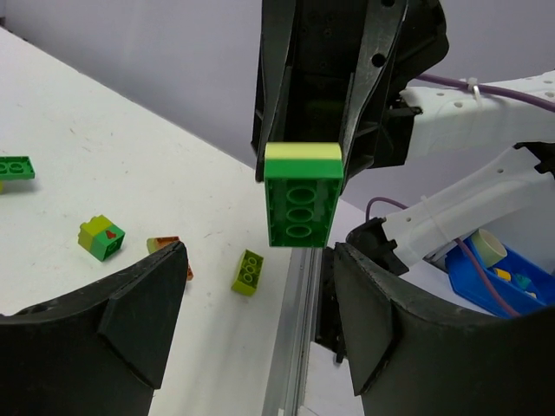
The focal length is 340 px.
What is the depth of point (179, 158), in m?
0.62
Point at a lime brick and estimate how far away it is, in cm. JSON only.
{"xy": [250, 271], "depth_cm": 49.5}
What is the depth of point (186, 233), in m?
0.51
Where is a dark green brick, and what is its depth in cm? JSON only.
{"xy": [302, 201], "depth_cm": 15.2}
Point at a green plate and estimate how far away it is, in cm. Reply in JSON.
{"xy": [16, 167], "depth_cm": 41.0}
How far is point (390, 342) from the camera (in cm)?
7.6
